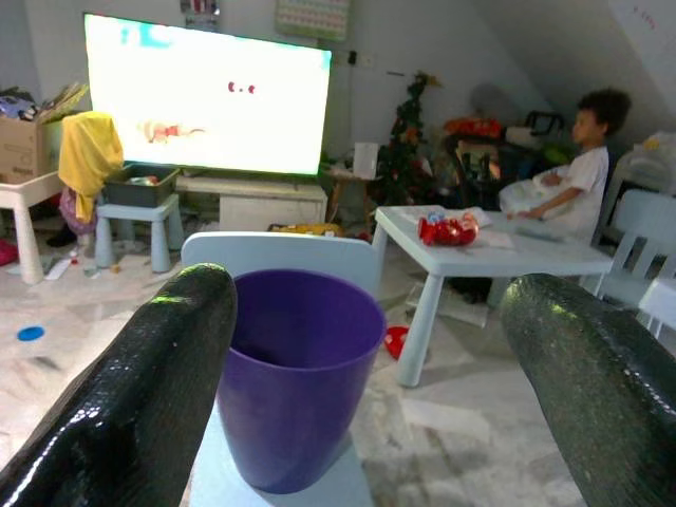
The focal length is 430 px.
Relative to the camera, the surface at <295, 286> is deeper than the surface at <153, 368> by 77 centimeters.
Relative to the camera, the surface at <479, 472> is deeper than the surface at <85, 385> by 112 centimeters.
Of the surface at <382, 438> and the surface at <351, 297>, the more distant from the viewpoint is the surface at <382, 438>.
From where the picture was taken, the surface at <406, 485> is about 111 centimeters away.
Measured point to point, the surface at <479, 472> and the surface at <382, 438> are 27 centimeters apart.
